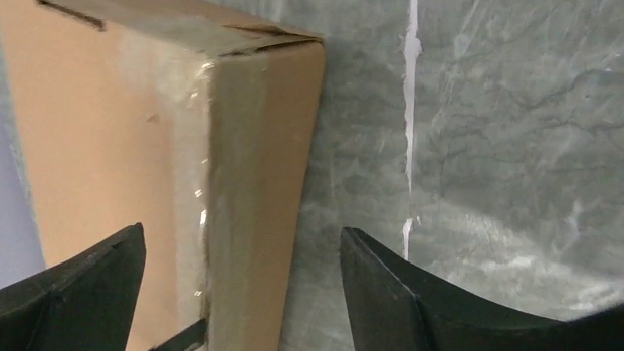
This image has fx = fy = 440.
Input: Should a person facing the camera turn left to look at the box near column 165, row 85?
Output: No
Input: If the box near column 165, row 85 were pushed sideways toward the image's nearest edge, would it go right or left?
Output: Left
